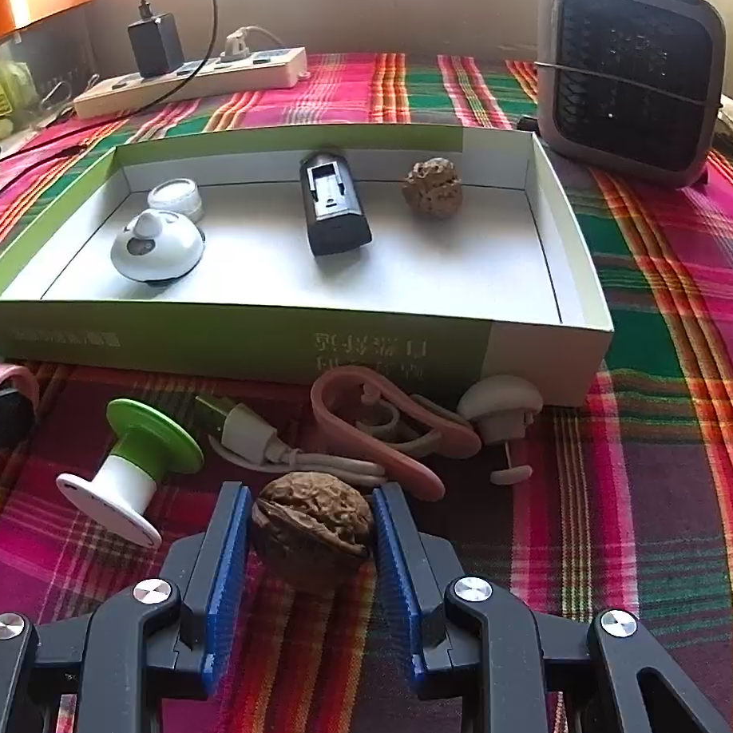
If a detector's box slid from the white round gadget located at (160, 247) onto the walnut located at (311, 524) by mistake, did it slide right or left?
Answer:
Right.
If a robot told to pick up whichever of the white round gadget or the power strip is on the left grabbed the wrong one, which did it grab?
Answer:
The power strip.
Numbering them 1 and 2 from the right in this photo, which gets number 1, the walnut or the grey heater?
Answer:
The grey heater.
Facing the camera, which way do I nudge the grey heater so it gets nearer the power strip, my right or left?
Answer:
Right.
If someone denied that the power strip is nearer the camera than the white round gadget, would they be right or wrong?
Answer:
Right.
